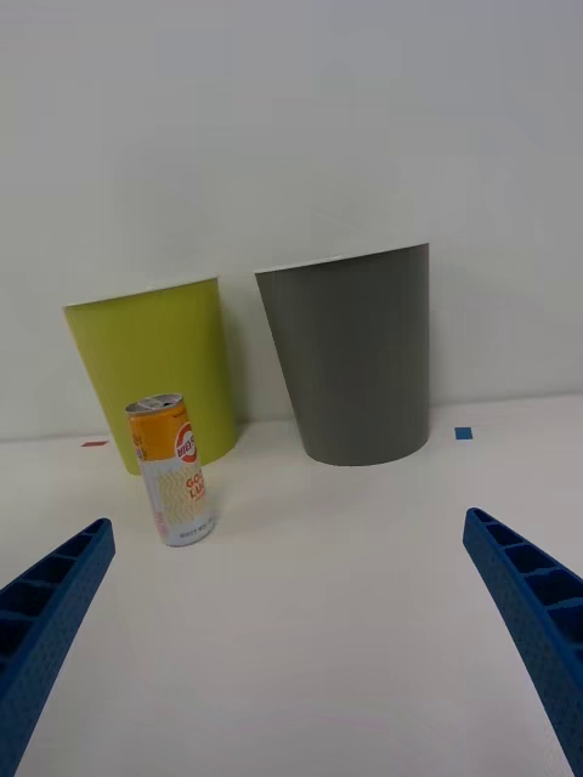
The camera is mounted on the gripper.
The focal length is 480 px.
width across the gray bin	16.5cm.
